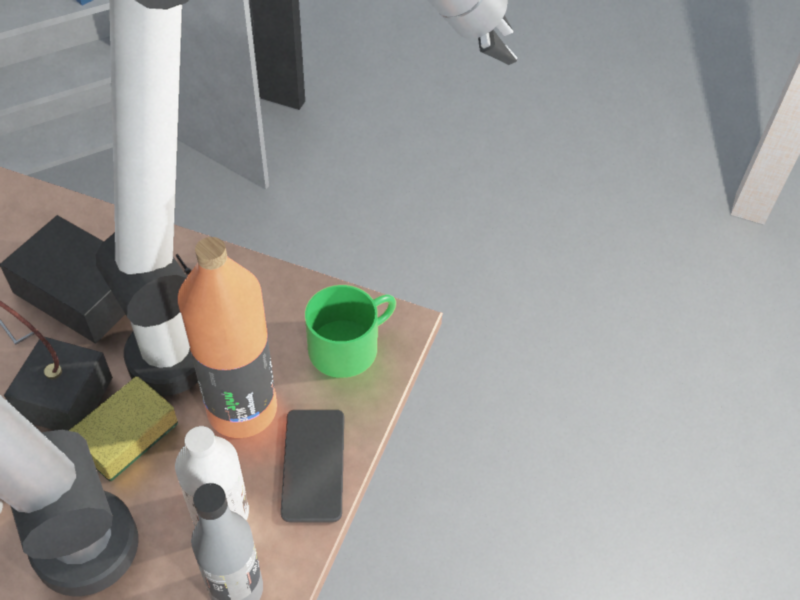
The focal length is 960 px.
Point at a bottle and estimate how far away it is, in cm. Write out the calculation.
Location: (210, 467)
Edge pixels: (179, 482), (239, 469)
Size in the image = √((239 - 179)² + (482 - 469)²) = 61 px
Real size ≈ 6.4 cm
Depth = focal length · real size / size in the image = 960 · 6.4 / 61 = 100.7 cm
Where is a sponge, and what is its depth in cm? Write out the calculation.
Location: (126, 427)
Edge pixels: (105, 402), (145, 451)
Size in the image = √((145 - 105)² + (451 - 402)²) = 63 px
Real size ≈ 7.7 cm
Depth = focal length · real size / size in the image = 960 · 7.7 / 63 = 117.3 cm
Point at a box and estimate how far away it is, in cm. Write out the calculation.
Location: (64, 278)
Edge pixels: (47, 313), (95, 236)
Size in the image = √((95 - 47)² + (313 - 236)²) = 91 px
Real size ≈ 11.9 cm
Depth = focal length · real size / size in the image = 960 · 11.9 / 91 = 125.5 cm
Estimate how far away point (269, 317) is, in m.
1.292
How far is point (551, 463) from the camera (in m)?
2.036
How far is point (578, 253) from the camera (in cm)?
239.0
